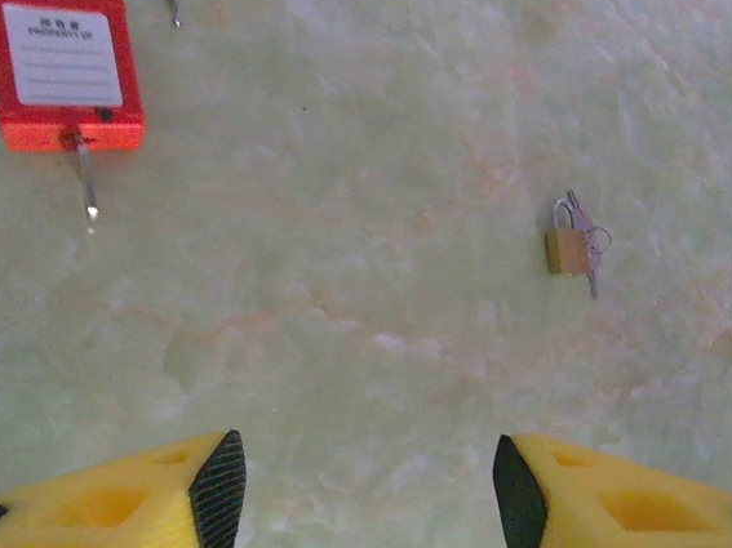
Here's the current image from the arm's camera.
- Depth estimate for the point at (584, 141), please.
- around 30.8 cm
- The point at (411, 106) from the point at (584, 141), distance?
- around 13.0 cm
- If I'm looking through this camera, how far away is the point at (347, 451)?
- around 20.1 cm
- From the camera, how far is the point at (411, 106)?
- around 24.2 cm
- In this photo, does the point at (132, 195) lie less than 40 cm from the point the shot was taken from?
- yes
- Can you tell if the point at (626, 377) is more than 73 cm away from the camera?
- no
